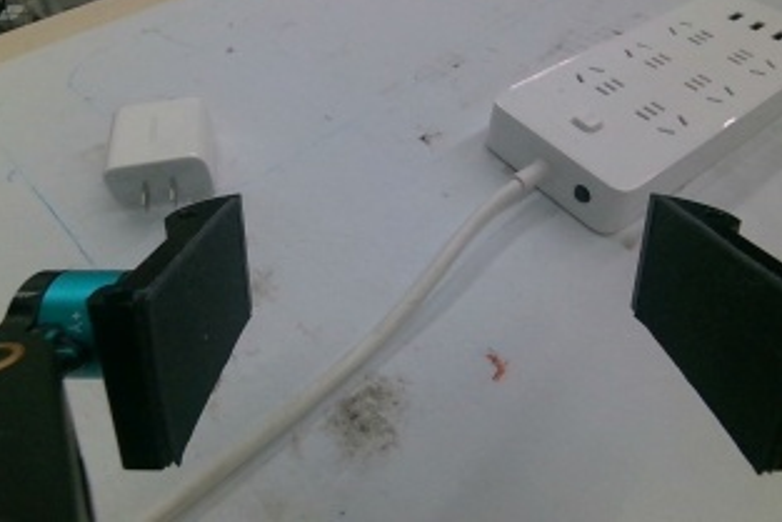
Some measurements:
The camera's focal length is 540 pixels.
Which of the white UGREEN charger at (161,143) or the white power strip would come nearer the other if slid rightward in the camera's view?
The white UGREEN charger.

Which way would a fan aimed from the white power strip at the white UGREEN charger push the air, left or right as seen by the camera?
Left.

